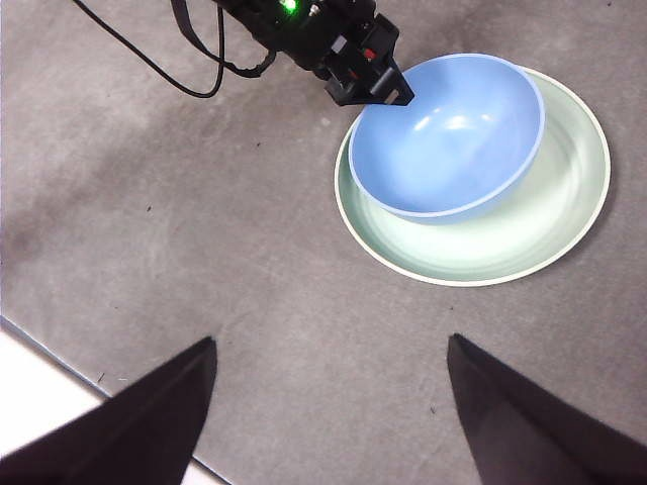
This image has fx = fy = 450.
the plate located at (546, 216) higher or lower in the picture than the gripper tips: higher
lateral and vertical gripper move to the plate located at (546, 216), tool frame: 6.1 inches to the right, 1.2 inches down
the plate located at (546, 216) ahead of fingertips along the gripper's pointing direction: 8.3 inches
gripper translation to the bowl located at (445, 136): 3.7 inches to the right, 0.6 inches up, 11.0 inches forward
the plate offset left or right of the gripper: 6.1 inches to the right
